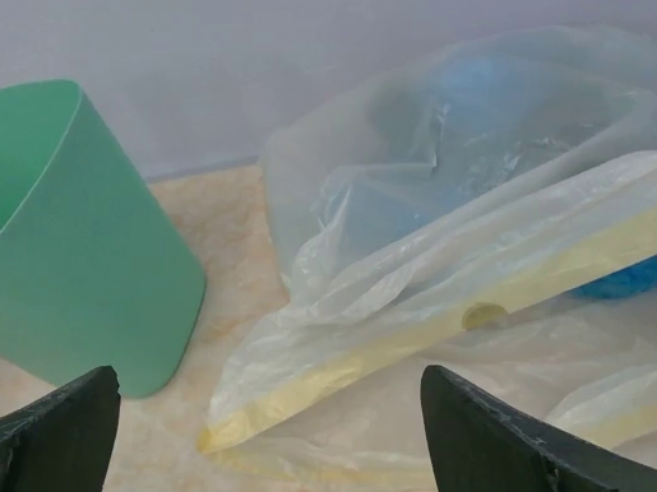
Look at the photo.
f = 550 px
<question>Is the trash bags at (508, 246) leftward or rightward of the gripper?</question>
<answer>In the photo, the trash bags at (508, 246) are found to the right of the gripper.</answer>
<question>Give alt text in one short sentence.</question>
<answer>A black gripper faces a green container and a translucent plastic bag with a yellow band on a beige surface.</answer>
<question>Approach-axis distance from fingertips to the trash bags at (508, 246), please.</question>
<answer>The along-axis distance from the fingertips to the trash bags at (508, 246) works out to 16.5 cm.</answer>
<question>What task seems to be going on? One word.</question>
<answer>Tidying</answer>
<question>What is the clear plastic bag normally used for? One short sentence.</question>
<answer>It is used to hold or carry things.</answer>
